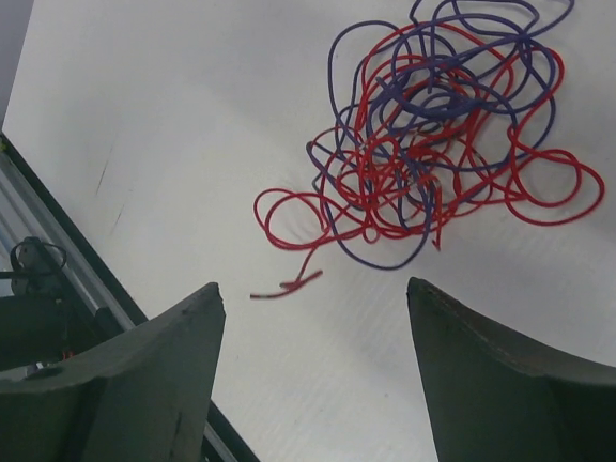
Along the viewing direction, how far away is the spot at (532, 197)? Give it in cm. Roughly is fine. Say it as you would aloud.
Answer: Eighteen centimetres.
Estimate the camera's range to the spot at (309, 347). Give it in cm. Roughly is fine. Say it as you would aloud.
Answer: Twenty-four centimetres.
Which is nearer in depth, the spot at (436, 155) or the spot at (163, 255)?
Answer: The spot at (436, 155).
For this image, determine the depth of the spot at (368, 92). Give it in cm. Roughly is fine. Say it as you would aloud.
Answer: Twenty-two centimetres.
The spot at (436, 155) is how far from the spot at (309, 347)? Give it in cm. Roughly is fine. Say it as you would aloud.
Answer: Thirteen centimetres.
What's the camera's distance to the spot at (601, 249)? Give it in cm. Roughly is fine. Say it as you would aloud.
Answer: Sixteen centimetres.
